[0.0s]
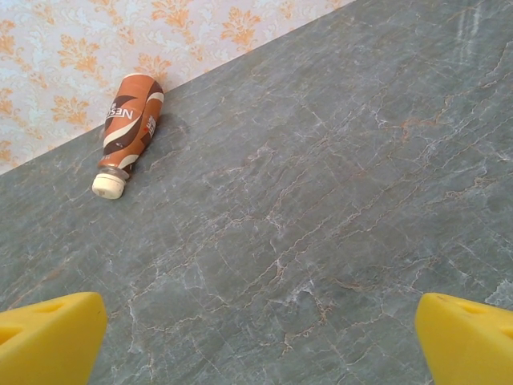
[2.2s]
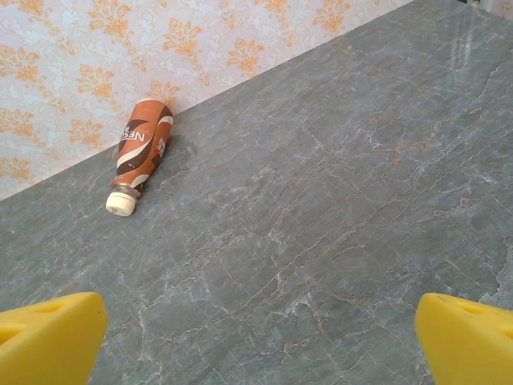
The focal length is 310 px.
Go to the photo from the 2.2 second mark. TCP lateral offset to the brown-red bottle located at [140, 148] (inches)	6.0 to the left
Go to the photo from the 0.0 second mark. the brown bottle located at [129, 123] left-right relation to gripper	left
